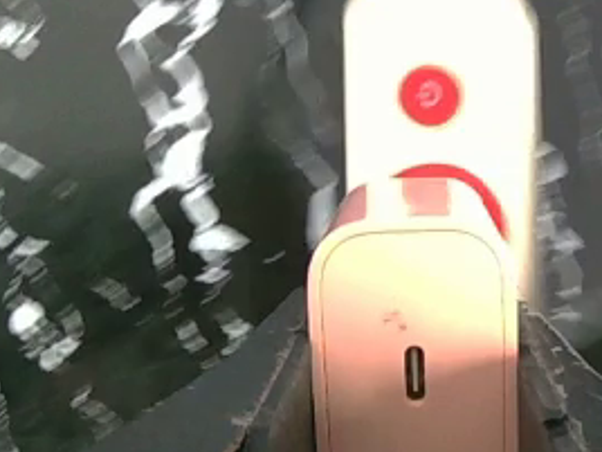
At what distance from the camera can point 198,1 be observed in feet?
0.96

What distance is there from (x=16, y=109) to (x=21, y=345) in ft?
0.22

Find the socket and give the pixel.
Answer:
(434, 59)

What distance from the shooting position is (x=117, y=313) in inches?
10.15

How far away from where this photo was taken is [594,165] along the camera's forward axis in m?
0.34

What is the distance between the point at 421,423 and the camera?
0.380 feet

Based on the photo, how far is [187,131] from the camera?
28.0cm

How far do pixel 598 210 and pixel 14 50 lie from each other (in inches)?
8.57

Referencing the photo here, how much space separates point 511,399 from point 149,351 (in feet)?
0.53

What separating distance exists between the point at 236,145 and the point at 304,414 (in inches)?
7.14

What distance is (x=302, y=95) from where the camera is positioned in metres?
0.30

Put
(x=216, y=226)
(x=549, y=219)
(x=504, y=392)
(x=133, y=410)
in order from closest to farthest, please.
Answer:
(x=504, y=392) < (x=133, y=410) < (x=216, y=226) < (x=549, y=219)

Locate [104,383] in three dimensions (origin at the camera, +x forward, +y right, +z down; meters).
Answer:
(0.251, -0.053, 0.043)

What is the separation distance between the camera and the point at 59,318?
25.1 cm

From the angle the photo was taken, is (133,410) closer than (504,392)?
No

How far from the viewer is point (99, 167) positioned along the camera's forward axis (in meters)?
0.27

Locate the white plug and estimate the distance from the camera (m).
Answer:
[412,340], 0.115 m

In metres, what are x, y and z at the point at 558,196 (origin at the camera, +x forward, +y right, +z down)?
(0.332, 0.100, -0.011)
